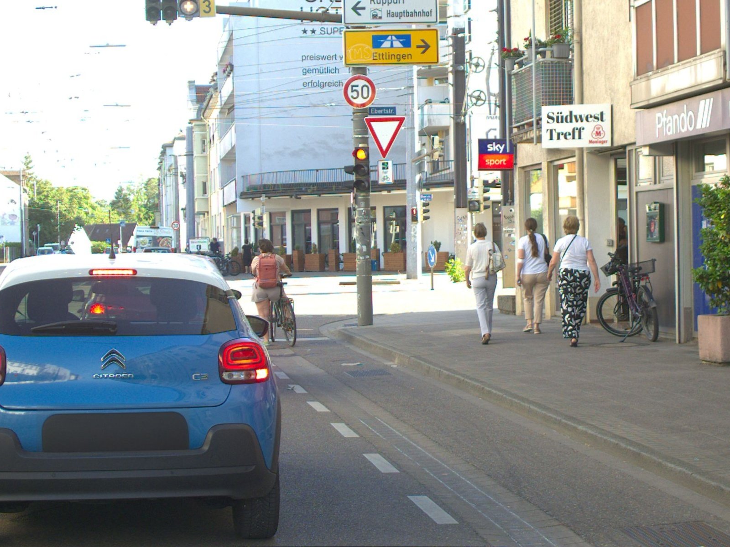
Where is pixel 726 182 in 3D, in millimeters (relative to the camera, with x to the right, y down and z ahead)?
(4260, -1068, 18476)

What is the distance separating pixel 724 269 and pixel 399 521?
8202mm

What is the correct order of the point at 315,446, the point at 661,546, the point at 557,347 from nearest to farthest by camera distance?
the point at 661,546 < the point at 315,446 < the point at 557,347

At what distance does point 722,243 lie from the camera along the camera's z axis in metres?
16.1

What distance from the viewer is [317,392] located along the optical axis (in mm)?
16629

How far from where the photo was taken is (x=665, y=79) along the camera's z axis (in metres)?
18.5

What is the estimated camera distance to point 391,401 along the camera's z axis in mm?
15434

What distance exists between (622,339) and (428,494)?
11.4 m

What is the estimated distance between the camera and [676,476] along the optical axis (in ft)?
32.5

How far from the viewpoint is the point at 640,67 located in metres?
21.4

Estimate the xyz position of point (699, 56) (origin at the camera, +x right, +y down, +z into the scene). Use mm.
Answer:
(3742, -2416, 17518)

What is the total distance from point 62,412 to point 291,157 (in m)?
71.1

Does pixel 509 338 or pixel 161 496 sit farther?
pixel 509 338

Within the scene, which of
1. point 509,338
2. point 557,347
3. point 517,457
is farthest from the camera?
point 509,338

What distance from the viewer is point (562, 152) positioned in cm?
2555

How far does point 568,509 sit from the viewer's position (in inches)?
362

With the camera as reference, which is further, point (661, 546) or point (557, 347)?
point (557, 347)

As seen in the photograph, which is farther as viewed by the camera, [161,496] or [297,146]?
[297,146]

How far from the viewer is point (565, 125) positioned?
877 inches

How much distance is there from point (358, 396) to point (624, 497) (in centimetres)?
704

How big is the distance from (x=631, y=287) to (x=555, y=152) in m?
5.64

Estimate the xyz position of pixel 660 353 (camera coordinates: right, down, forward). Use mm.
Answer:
(3425, 929, 18152)

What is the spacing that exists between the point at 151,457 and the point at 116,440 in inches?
7.4
